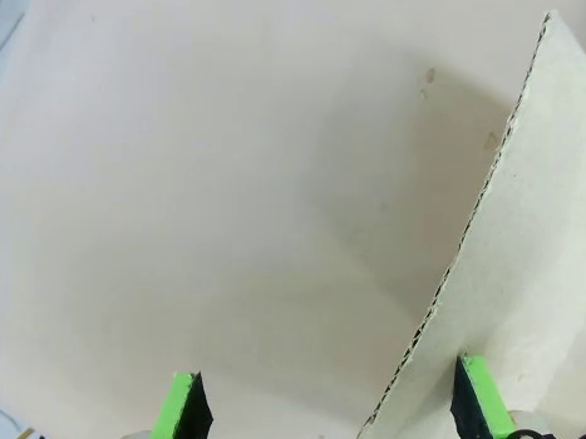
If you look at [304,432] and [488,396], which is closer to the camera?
[488,396]

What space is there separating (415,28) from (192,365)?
29.2cm

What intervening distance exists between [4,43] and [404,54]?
1.408 m

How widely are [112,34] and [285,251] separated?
0.682 ft

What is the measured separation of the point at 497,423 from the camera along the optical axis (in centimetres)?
10.2

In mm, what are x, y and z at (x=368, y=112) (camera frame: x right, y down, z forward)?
(49, -71, 291)

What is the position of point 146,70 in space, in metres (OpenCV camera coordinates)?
(-0.105, -0.108, 0.306)

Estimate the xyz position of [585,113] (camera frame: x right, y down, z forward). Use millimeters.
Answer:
(101, -38, 132)

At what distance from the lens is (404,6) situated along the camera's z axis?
27.8 centimetres

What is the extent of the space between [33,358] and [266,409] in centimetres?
21.8

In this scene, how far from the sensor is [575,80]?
0.407 feet

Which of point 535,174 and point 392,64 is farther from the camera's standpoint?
point 392,64

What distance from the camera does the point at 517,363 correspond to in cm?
16.0

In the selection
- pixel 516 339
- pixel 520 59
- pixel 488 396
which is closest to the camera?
pixel 488 396

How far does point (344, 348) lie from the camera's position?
31.3 centimetres

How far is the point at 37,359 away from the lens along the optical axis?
352 millimetres

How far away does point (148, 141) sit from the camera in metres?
0.312

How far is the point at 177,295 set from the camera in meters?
0.325

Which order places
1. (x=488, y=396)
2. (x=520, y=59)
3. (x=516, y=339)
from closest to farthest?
(x=488, y=396)
(x=516, y=339)
(x=520, y=59)

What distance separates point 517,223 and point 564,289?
2.20 inches

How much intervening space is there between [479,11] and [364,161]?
0.439 ft

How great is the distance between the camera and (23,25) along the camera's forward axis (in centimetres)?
31.5

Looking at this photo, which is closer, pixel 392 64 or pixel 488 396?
pixel 488 396
